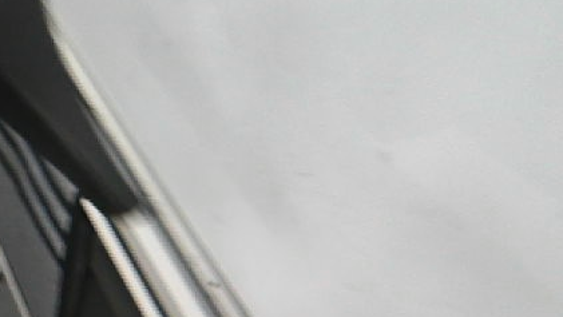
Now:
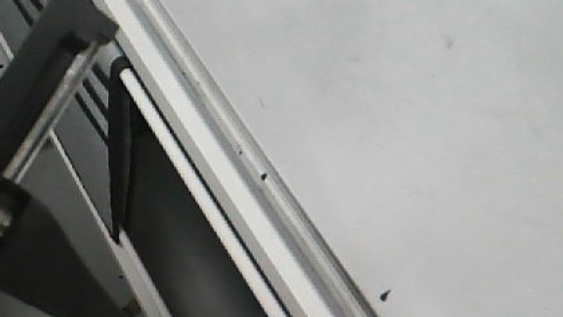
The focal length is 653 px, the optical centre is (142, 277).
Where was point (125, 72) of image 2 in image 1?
[87, 200]
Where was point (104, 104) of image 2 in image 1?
[63, 229]
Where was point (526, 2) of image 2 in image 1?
[441, 123]
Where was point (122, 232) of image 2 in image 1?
out of view
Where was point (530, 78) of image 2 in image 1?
[446, 183]
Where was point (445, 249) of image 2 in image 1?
out of view
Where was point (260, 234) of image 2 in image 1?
out of view
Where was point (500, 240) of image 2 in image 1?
out of view
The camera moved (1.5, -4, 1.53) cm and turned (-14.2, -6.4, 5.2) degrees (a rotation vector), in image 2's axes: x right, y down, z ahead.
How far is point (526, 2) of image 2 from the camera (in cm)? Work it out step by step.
Match in image 1: (441, 123)
Lens distortion: small
Corrected for the turn = (441, 123) rotated by (14.2, 6.4, -5.2) degrees = (547, -116)
Shift in y = -116 - 2 = -118 px
Pixels from centre = -116 - 277 = -393 px
Depth = (focal length * move down - pixels from centre * move ahead) / shift = (653 * (-4) - (-393) * 1.53) / (-118) = (-2612 - (-601.29)) / (-118) = -2010.71 / (-118) = 17.0 cm
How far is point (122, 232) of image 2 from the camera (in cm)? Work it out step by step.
Match in image 1: out of view, so can't triangulate
Estimated depth ≈ 74.2 cm
